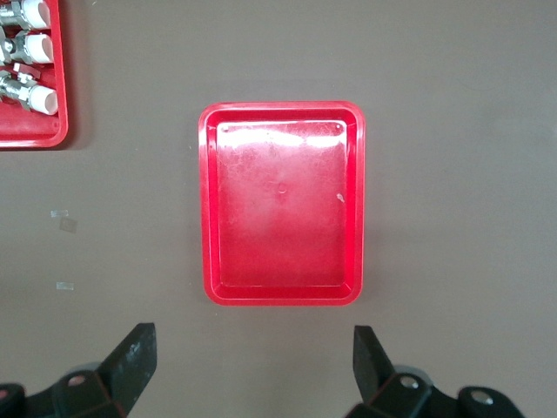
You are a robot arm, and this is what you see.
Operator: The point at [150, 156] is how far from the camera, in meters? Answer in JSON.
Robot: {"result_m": 0.576}
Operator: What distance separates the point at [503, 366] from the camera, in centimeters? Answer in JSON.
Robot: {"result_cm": 60.0}
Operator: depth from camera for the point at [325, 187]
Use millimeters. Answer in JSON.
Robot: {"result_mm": 572}
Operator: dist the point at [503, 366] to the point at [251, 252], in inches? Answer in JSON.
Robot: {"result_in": 19.6}
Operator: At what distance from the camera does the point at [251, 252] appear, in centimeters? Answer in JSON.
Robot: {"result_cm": 58.8}
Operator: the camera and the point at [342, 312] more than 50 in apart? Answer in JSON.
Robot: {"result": false}
